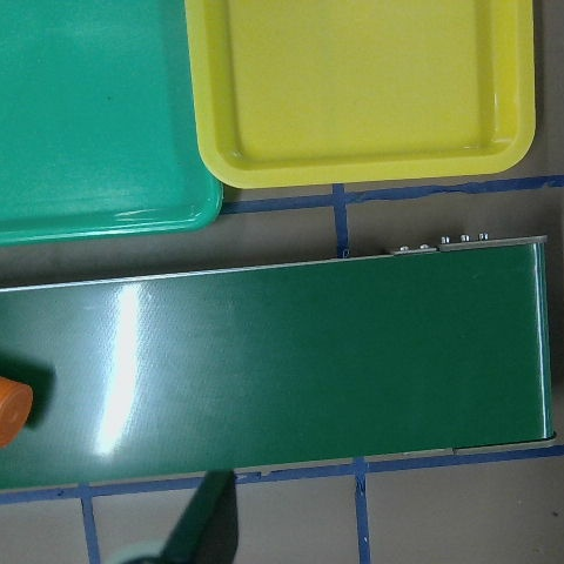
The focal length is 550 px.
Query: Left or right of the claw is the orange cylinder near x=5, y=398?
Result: Pretty sure it's left.
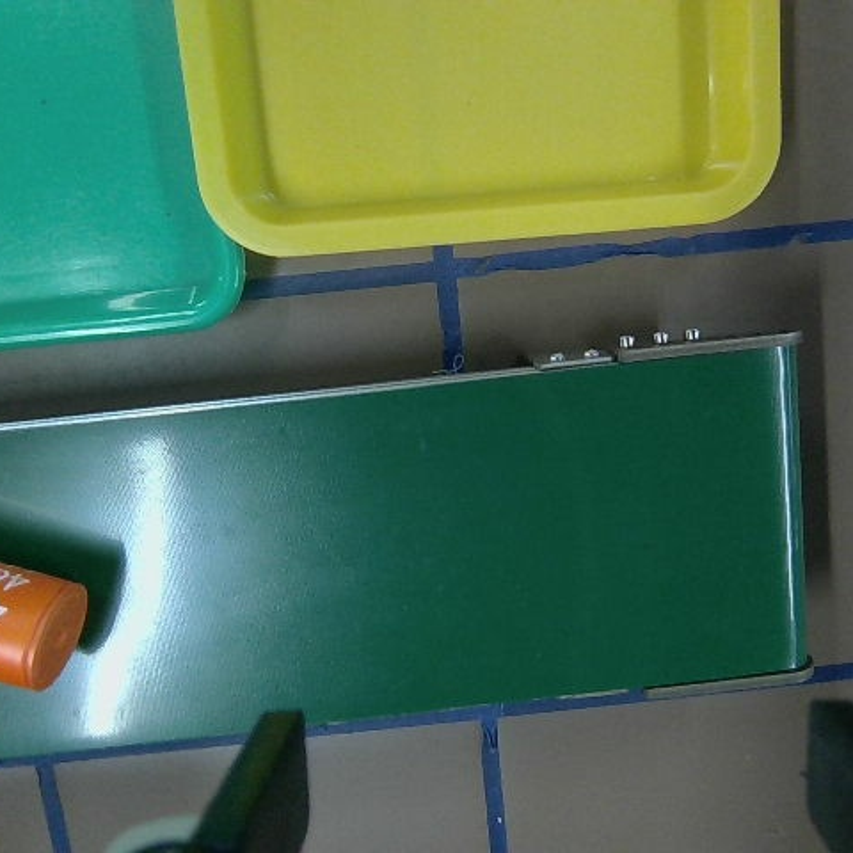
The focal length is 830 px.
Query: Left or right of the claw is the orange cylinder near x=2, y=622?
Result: Pretty sure it's left.
